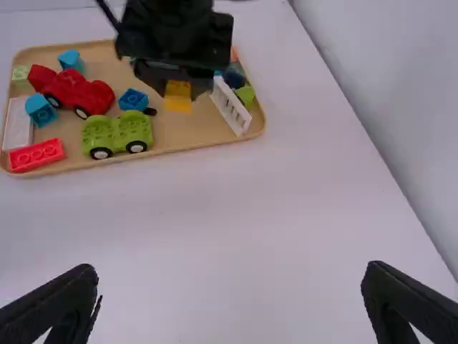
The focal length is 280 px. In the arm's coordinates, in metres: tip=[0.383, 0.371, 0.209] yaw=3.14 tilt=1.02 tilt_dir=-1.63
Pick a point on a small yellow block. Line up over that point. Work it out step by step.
Small yellow block: at (177, 97)
Where the gripper would land: (211, 330)
Error right in the image ≈ -0.049 m
Error up in the image ≈ 0.228 m
Image right, in the arm's axes = (cos(yaw), sin(yaw)) = (cos(3.14), sin(3.14)) = (-1.000, 0.002)
Image up, in the arm's axes = (-sin(yaw), cos(yaw)) = (-0.002, -1.000)
Move = error right × image right + error up × image up = -0.049 × (-1.000, 0.002) + 0.228 × (-0.002, -1.000) = (0.049, -0.228) m
New position = tip + move = (0.383, 0.371) + (0.049, -0.228) = (0.432, 0.143) m
Length of the move = √(0.049² + (-0.228)²) = 0.233 m
Lined up already (within 0.02 m)? 0.233 ≥ 0.02, so no
